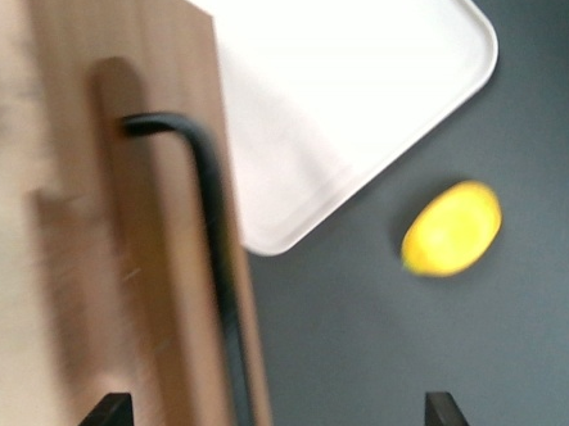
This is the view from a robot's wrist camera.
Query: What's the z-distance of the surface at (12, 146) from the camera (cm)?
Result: The depth is 14.3 centimeters.
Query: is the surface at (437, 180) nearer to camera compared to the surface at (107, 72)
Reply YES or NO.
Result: NO
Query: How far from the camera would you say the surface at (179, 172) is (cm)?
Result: I'd estimate 21.9 centimeters.
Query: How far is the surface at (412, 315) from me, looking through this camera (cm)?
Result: Maybe 42.1 centimeters.
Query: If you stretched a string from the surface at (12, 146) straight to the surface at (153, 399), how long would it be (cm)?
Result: That's roughly 9.9 centimeters.
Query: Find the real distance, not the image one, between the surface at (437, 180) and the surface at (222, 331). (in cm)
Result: It's about 27.0 centimeters.
